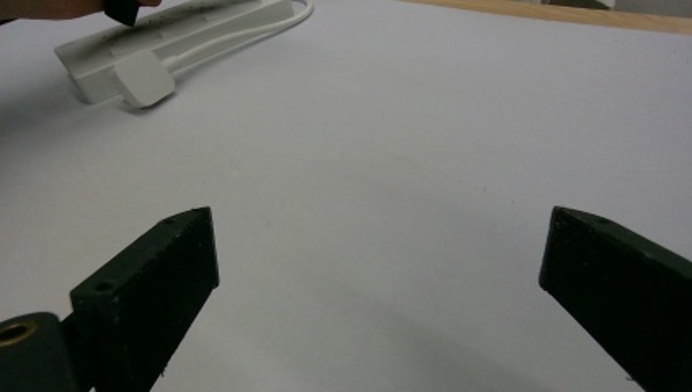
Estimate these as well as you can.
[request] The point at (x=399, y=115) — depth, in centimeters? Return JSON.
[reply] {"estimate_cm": 24.2}
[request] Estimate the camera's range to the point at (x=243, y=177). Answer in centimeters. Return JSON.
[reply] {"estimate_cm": 21.3}
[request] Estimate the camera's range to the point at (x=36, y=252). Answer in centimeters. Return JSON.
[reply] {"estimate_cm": 18.7}
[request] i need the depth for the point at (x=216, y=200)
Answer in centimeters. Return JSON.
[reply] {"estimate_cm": 20.2}
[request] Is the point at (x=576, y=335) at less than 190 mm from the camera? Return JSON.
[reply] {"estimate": true}
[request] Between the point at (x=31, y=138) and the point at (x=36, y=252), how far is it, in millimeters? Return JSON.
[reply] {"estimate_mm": 132}
